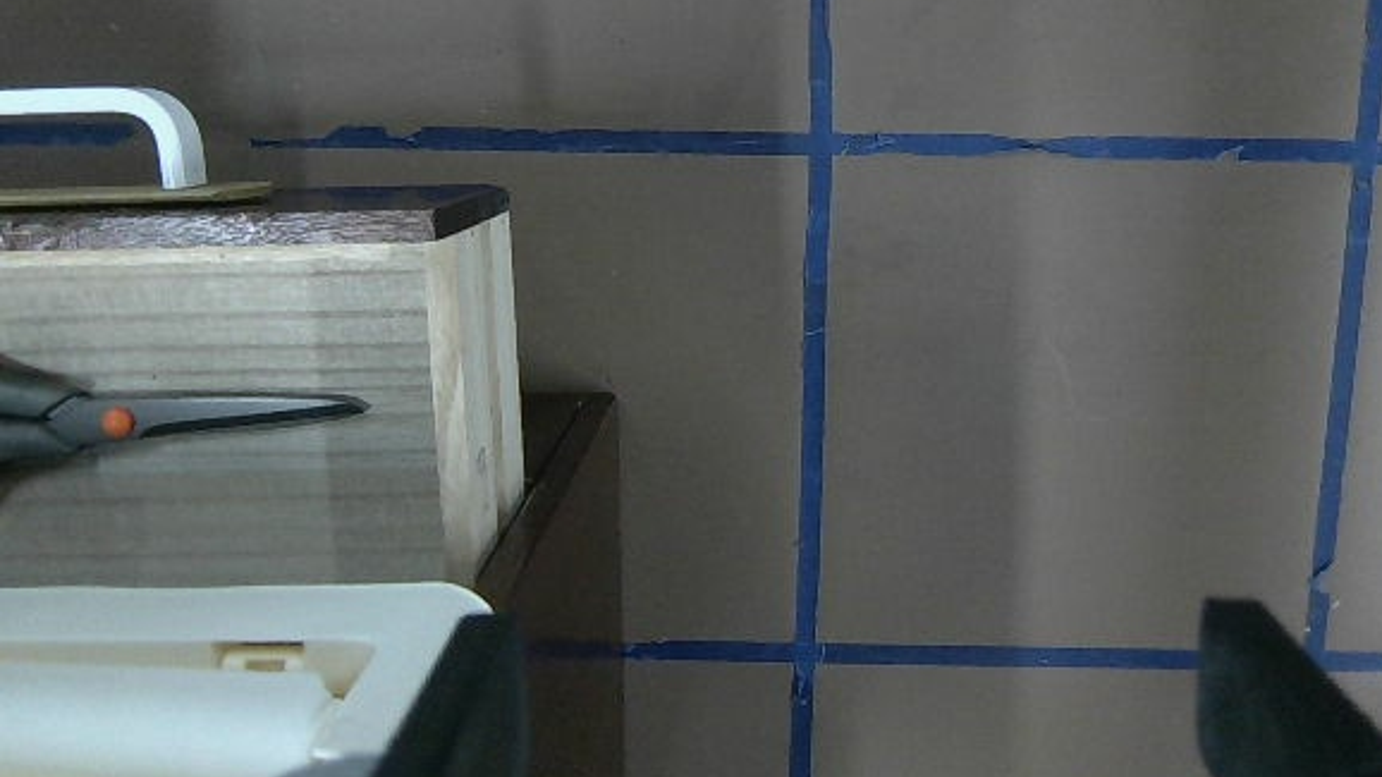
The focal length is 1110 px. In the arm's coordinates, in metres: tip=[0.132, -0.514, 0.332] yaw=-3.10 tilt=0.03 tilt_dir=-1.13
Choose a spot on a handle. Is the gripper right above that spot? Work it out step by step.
Handle: pixel (161, 111)
Spot straight below the gripper: (807, 293)
Offset right in the picture: about -0.222 m
Offset up in the picture: about 0.083 m
Picture right, in the arm's axes = (cos(yaw), sin(yaw)) = (cos(-3.10), sin(-3.10)) = (-0.999, -0.042)
Picture up, in the arm's axes = (-sin(yaw), cos(yaw)) = (0.042, -0.999)
Move = offset right * picture right + offset up * picture up = -0.222 * (-0.999, -0.042) + 0.083 * (0.042, -0.999) = (0.225, -0.074) m
Goal = tip + move = (0.132, -0.514) + (0.225, -0.074) = (0.357, -0.588) m
Distance to move = sqrt(0.225^2 + (-0.074)^2) = 0.237 m
Lined up (within 0.02 m)? 0.237 >= 0.02, so no
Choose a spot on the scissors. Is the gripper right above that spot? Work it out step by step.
Scissors: pixel (51, 414)
Spot straight below the gripper: (807, 293)
Offset right in the picture: about -0.239 m
Offset up in the picture: about -0.011 m
Picture right, in the arm's axes = (cos(yaw), sin(yaw)) = (cos(-3.10), sin(-3.10)) = (-0.999, -0.042)
Picture up, in the arm's axes = (-sin(yaw), cos(yaw)) = (0.042, -0.999)
Move = offset right * picture right + offset up * picture up = -0.239 * (-0.999, -0.042) + (-0.011) * (0.042, -0.999) = (0.238, 0.021) m
Goal = tip + move = (0.132, -0.514) + (0.238, 0.021) = (0.370, -0.493) m
Distance to move = sqrt(0.238^2 + 0.021^2) = 0.239 m
Lined up (within 0.02 m)? 0.239 >= 0.02, so no
